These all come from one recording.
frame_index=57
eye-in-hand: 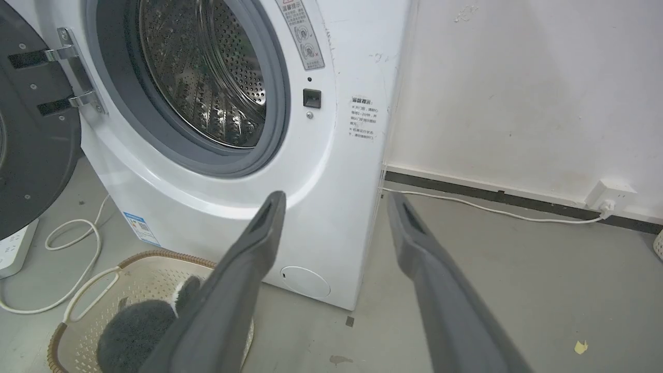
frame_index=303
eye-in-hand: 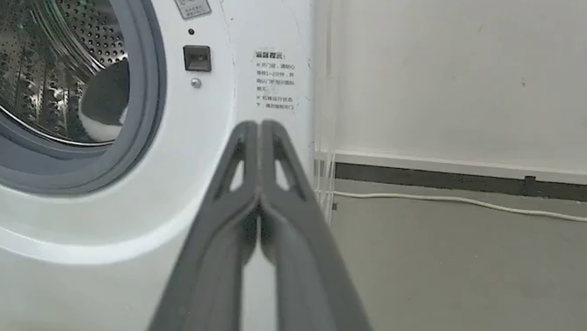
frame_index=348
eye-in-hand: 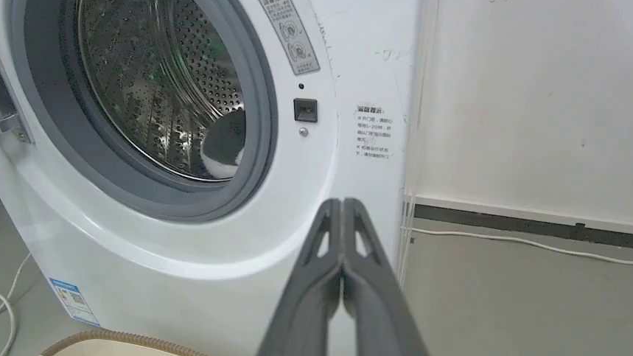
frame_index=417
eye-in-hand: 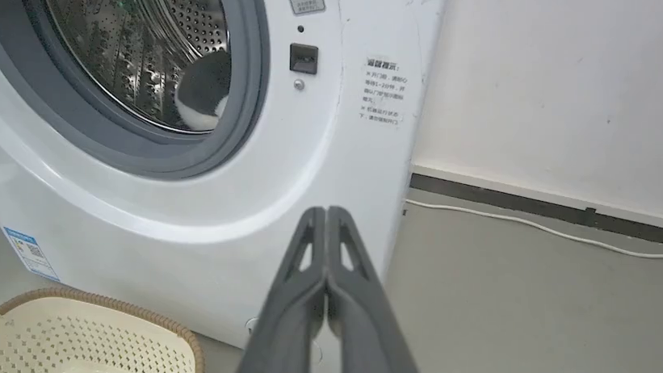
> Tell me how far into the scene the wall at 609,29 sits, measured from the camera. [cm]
67.1
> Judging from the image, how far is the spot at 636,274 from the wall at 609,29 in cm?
46.9
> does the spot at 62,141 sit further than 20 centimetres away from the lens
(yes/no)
yes
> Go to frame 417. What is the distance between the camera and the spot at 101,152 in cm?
45.1
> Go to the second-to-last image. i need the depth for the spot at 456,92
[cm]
77.4
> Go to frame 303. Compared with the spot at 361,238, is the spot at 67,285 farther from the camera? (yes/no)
no
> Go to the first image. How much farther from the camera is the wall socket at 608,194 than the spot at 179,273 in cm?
17.6
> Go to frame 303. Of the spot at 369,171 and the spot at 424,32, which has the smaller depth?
spot at 424,32
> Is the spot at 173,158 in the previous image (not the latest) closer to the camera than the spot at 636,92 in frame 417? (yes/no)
yes
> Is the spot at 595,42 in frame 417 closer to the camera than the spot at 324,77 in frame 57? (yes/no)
no
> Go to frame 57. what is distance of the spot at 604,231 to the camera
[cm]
75.4
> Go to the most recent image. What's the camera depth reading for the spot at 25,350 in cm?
51.0
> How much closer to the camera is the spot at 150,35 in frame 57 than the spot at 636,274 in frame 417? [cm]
34.4
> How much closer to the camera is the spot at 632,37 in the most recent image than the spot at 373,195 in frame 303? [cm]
28.7
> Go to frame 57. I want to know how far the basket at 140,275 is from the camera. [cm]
52.3
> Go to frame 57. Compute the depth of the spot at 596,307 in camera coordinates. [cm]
57.8
